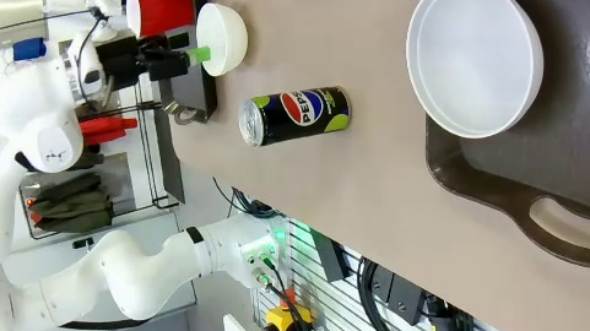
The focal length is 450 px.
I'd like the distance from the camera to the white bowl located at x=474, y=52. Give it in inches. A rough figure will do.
approx. 12 inches
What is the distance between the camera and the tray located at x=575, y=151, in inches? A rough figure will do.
approx. 10 inches
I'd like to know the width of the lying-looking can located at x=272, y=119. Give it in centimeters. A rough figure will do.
approx. 5 centimeters
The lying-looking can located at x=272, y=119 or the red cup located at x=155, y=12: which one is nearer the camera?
the lying-looking can
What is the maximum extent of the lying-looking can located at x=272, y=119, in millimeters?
approx. 124 millimeters
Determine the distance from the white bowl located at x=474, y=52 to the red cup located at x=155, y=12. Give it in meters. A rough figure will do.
approx. 0.60 meters
